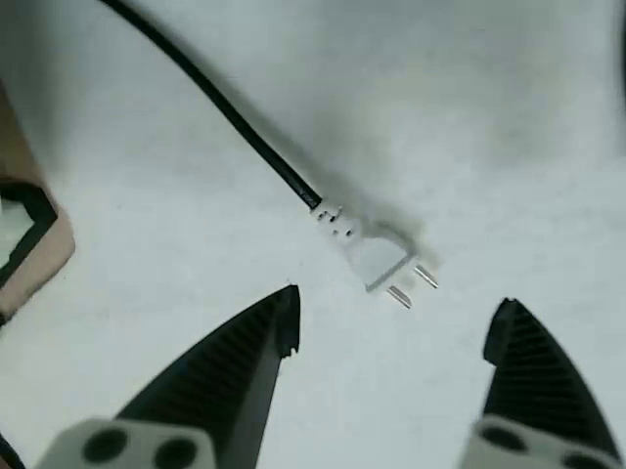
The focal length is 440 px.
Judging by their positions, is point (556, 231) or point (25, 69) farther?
point (556, 231)

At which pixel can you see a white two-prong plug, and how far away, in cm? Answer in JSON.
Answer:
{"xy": [377, 258], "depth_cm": 17.1}

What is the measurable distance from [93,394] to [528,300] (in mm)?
193

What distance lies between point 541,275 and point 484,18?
100 mm

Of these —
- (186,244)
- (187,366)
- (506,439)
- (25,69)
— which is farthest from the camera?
(186,244)

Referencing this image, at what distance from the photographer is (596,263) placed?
6.85 inches

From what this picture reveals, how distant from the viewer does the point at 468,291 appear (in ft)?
0.587

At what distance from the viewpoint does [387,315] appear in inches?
7.23

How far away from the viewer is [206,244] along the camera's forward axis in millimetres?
166

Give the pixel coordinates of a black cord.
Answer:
[222, 105]

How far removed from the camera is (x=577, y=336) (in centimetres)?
19.1

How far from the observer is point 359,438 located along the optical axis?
0.218m

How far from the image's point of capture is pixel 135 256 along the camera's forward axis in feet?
0.552

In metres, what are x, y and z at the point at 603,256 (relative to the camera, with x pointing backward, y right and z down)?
(-0.173, 0.114, 0.011)

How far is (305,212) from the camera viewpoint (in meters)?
0.161

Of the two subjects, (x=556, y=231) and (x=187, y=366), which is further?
(x=556, y=231)

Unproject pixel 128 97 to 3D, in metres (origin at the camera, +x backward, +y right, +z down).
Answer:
(-0.141, -0.057, -0.041)

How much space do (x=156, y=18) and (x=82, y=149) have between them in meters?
0.050

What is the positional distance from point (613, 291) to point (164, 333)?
0.184 meters
